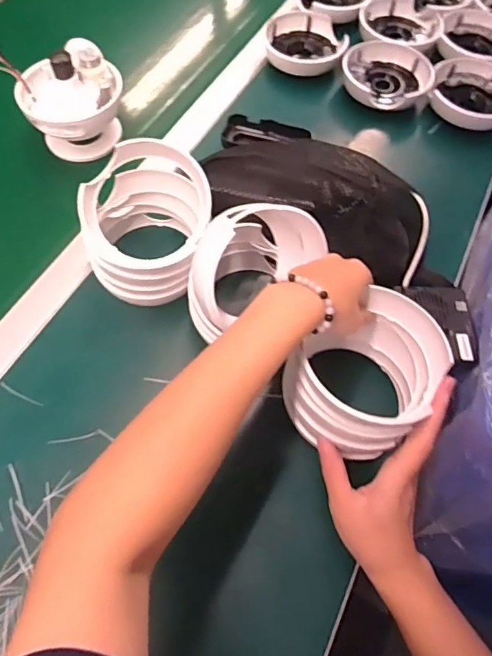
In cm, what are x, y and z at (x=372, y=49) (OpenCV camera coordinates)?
(17.4, -38.5, 66.0)

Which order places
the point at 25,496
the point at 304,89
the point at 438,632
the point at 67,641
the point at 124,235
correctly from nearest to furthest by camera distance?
1. the point at 67,641
2. the point at 438,632
3. the point at 25,496
4. the point at 124,235
5. the point at 304,89

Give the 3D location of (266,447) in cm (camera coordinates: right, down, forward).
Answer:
(1.8, 10.2, 45.3)

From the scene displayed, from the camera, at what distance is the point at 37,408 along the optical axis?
45.5 centimetres

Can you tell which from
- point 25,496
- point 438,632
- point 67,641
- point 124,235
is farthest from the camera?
point 124,235

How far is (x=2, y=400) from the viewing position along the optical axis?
454mm

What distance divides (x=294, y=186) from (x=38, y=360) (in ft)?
1.02

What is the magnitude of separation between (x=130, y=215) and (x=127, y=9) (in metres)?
1.10

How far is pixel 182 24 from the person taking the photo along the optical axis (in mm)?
1470

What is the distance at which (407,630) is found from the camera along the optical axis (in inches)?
15.28

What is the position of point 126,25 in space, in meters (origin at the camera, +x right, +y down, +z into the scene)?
(-0.340, -0.857, 1.331)

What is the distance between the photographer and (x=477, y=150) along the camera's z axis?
2.085ft

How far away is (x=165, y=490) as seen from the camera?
27.5 centimetres

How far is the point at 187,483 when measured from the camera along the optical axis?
28.3 centimetres

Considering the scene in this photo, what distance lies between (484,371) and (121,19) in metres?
1.39

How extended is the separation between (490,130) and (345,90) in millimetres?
198

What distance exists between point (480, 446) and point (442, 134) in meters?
0.45

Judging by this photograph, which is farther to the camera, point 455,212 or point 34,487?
point 455,212

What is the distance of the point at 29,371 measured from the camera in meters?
0.47

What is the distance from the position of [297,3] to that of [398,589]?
0.79 meters

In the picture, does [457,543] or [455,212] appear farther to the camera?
[455,212]

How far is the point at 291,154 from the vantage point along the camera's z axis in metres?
0.54

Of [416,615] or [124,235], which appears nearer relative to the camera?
[416,615]
